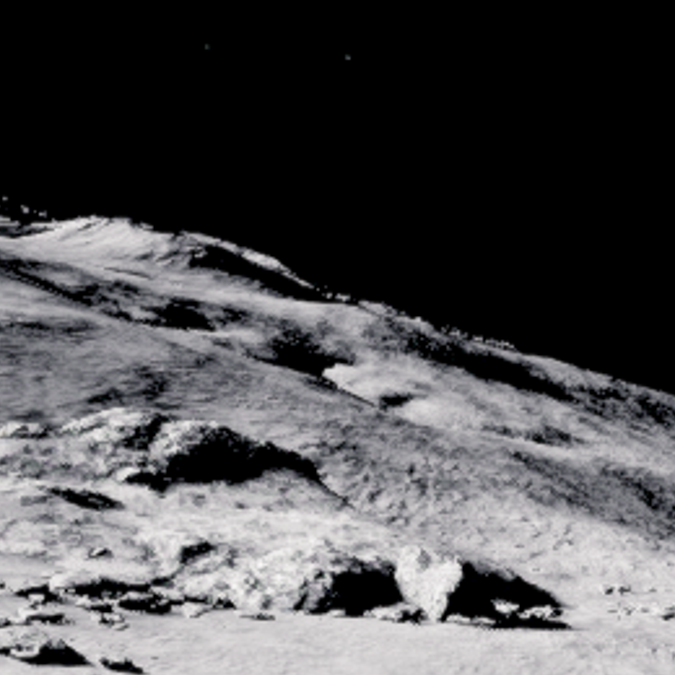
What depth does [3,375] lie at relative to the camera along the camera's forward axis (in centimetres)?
6695

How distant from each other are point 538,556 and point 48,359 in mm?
48831

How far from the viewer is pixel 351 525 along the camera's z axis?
35.8 metres

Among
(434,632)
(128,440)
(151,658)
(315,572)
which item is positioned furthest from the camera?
(128,440)

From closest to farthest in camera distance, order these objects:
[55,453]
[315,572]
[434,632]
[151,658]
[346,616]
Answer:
[151,658] < [434,632] < [346,616] < [315,572] < [55,453]

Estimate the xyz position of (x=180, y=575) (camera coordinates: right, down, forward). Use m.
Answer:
(-5.18, 7.89, 25.97)

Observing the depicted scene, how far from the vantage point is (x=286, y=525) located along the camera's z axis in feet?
113

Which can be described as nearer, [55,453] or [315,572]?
[315,572]

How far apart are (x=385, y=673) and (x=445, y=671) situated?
1.55 m

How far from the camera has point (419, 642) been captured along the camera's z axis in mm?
19459

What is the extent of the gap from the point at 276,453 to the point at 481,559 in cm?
1541

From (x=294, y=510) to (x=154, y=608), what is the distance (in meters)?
20.5

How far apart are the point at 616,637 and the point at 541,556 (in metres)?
27.7

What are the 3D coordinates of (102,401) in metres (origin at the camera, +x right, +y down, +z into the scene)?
(-20.04, 5.77, 68.24)

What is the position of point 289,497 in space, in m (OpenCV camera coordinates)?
(-2.68, 8.70, 43.08)

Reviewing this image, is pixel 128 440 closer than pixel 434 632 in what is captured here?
No

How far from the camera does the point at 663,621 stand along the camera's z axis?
2870 centimetres

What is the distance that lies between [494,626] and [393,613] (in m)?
3.16

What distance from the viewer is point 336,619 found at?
74.9 ft

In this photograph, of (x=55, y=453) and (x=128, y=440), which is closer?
(x=55, y=453)

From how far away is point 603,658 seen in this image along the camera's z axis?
19.9 meters

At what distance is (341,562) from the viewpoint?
26165 mm

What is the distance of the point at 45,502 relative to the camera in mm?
29864
